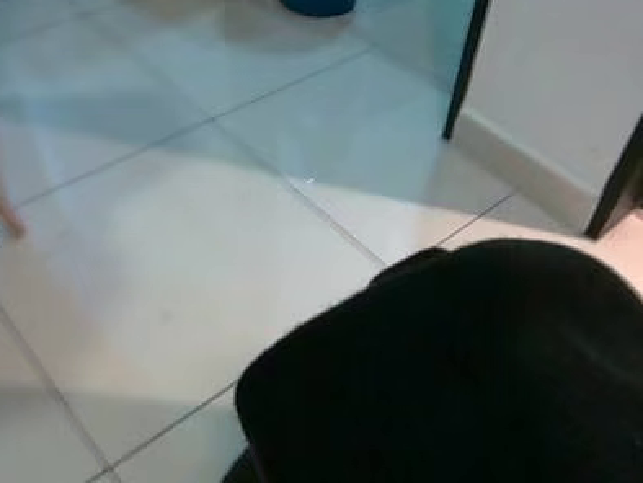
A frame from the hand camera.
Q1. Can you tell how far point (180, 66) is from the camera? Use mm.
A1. 1565

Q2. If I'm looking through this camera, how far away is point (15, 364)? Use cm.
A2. 101.8

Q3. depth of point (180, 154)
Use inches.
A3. 53.5

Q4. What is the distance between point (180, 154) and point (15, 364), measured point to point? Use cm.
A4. 53.1

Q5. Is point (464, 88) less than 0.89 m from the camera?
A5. no

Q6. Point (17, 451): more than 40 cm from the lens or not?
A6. yes

